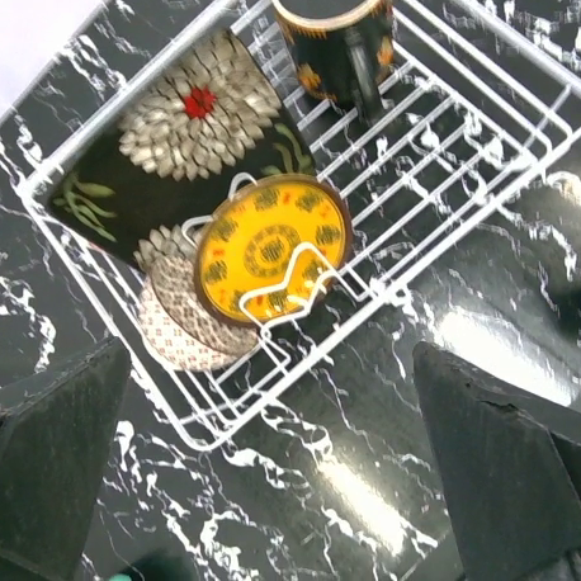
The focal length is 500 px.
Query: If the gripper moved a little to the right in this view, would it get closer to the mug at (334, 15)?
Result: yes
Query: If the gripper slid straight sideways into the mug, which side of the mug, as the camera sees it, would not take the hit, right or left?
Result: right
